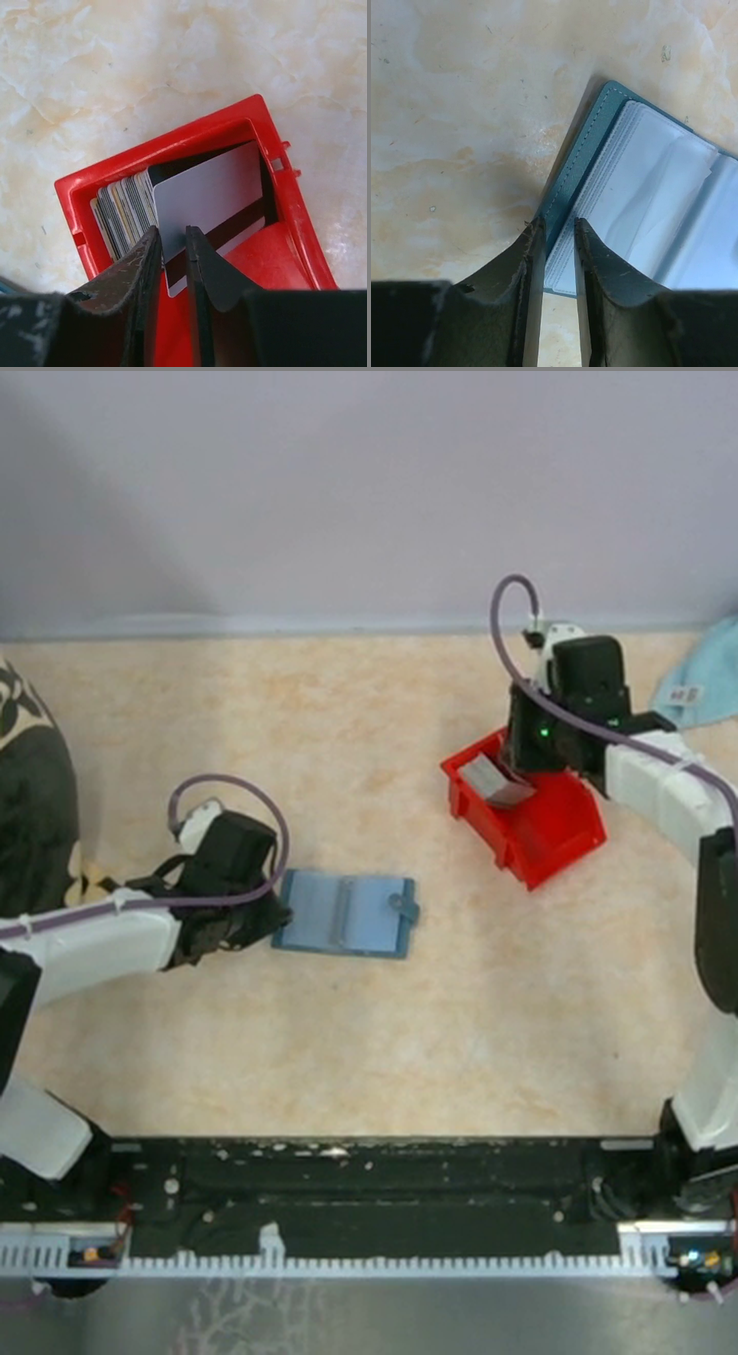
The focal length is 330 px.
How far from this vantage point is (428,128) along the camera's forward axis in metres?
0.124

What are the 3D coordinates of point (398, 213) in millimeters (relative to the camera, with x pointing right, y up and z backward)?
(-61, -12, -130)

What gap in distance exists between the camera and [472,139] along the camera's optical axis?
5.19 inches

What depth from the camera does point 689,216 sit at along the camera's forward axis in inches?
7.02

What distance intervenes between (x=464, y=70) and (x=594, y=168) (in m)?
0.068

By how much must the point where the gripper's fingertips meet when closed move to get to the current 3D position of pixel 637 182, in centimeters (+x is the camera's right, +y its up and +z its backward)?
(3.9, 2.0, -1.1)

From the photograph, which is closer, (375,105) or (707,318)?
(707,318)

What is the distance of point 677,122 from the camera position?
16.3 centimetres

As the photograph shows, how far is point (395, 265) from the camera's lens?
0.447ft

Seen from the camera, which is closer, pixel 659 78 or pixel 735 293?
pixel 735 293

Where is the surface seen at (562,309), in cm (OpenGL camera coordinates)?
(0.4, -6.7, -17.7)

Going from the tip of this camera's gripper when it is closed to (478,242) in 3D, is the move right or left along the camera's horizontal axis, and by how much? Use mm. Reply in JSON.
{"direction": "left", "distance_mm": 35}

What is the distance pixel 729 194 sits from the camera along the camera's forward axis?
7.15 inches

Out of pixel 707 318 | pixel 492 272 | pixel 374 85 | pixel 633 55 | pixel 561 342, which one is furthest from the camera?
pixel 561 342

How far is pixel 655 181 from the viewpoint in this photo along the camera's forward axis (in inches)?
6.46

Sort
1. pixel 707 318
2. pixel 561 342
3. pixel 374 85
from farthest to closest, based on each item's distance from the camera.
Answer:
pixel 561 342, pixel 374 85, pixel 707 318

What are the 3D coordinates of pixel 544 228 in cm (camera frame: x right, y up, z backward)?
(-0.4, -2.0, -14.3)

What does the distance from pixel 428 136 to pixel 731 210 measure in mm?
164

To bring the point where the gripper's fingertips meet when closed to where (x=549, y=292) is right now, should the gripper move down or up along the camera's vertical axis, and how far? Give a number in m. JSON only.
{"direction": "down", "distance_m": 0.036}

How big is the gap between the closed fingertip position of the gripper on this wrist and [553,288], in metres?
0.036

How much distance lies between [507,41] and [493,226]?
7.7 cm

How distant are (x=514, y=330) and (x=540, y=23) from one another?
4.53 inches

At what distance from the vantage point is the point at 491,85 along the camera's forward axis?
128mm

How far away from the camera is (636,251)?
0.568 feet

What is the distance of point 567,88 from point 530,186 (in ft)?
0.149

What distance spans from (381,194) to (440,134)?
32 millimetres

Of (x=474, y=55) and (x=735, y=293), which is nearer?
(x=735, y=293)
